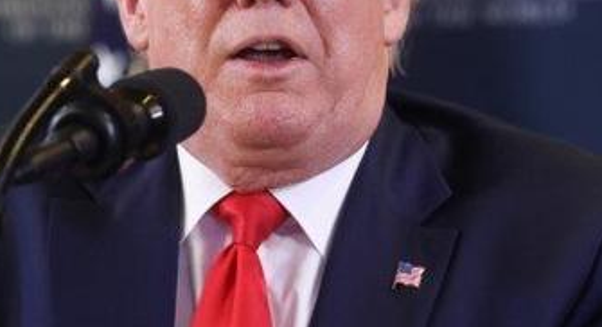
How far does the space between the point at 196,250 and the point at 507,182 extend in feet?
1.24

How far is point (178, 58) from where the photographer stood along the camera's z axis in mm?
4446

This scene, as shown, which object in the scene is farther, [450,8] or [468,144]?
[450,8]

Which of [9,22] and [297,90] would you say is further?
[9,22]

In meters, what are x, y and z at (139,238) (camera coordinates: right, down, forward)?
(-0.19, 0.09, 4.50)

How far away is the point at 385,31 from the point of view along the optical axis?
4.64 meters

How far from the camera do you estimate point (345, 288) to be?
435cm

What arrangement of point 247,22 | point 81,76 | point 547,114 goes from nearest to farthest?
point 81,76 < point 247,22 < point 547,114

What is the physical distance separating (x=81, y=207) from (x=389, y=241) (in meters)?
0.40

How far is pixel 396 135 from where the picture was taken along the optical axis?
473 cm

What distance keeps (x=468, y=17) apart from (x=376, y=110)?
3.11 m

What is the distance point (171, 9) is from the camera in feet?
14.6

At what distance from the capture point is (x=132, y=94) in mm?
3128

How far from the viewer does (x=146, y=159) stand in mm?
3154

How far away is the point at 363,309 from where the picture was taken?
4325 mm

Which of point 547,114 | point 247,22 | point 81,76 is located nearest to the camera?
point 81,76

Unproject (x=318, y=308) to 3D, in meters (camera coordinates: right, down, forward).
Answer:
(0.02, 0.16, 4.33)

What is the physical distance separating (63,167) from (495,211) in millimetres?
1617

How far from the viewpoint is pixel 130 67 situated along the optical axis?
713 cm

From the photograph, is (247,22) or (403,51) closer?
(247,22)

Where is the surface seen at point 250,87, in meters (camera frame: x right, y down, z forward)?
(-0.06, -0.09, 4.32)

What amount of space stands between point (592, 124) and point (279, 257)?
9.92 feet

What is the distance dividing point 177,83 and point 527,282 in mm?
1165
